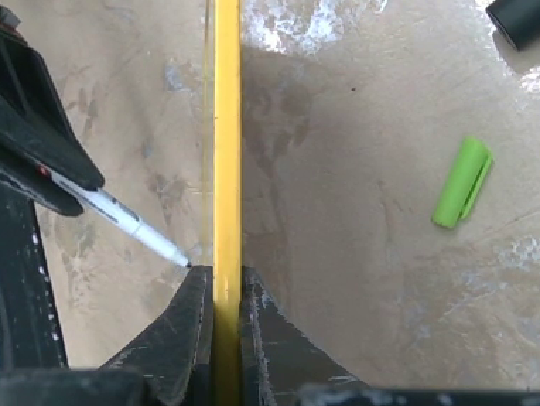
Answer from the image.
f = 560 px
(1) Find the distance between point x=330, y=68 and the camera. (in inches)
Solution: 12.0 inches
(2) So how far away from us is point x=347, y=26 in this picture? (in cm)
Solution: 30.2 centimeters
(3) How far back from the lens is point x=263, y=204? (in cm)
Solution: 31.1 centimeters
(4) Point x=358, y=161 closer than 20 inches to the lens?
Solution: Yes
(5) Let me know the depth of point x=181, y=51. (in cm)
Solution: 35.0 centimeters
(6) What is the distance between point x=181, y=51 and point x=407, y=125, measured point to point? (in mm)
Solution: 153 millimeters
